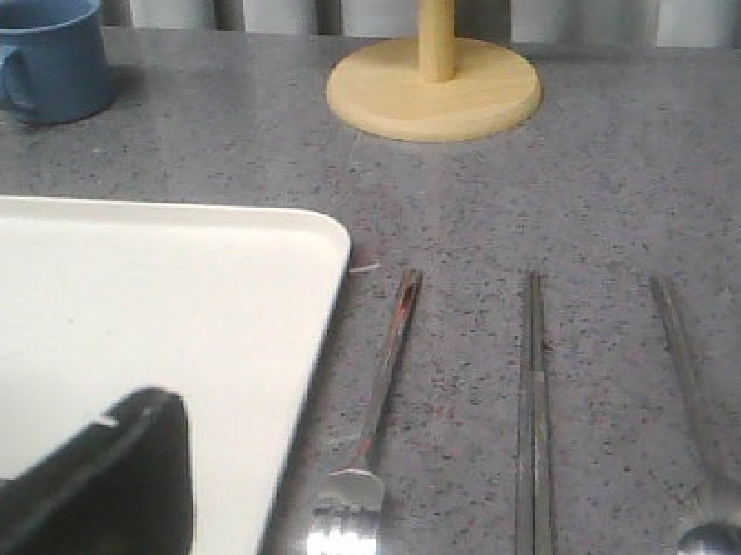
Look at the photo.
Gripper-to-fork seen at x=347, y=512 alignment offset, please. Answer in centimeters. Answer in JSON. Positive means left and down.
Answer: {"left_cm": 4.8, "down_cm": 15.4}
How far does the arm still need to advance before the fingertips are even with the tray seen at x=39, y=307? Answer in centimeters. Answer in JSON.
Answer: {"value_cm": 28.3}
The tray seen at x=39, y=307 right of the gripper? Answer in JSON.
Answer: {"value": false}
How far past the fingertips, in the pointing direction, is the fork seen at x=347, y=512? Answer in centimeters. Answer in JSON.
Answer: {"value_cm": 17.3}
